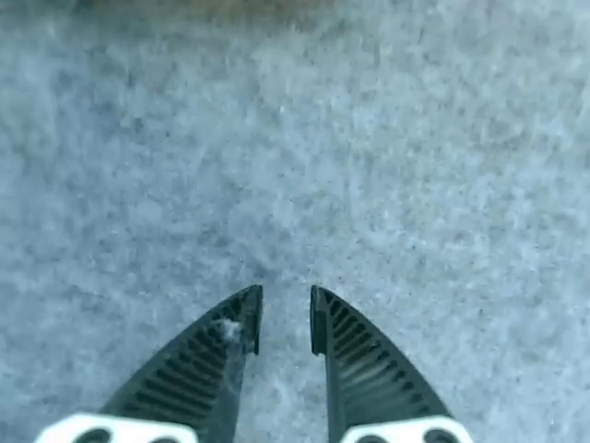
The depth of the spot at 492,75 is 14.8 cm.
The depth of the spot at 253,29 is 14.1 cm.
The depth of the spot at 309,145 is 13.9 cm.
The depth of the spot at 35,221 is 12.8 cm.
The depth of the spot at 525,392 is 13.8 cm.
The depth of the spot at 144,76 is 13.6 cm.
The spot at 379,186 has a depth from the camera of 14.0 cm.
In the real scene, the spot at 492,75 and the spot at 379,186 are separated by 5.9 cm, point to point.
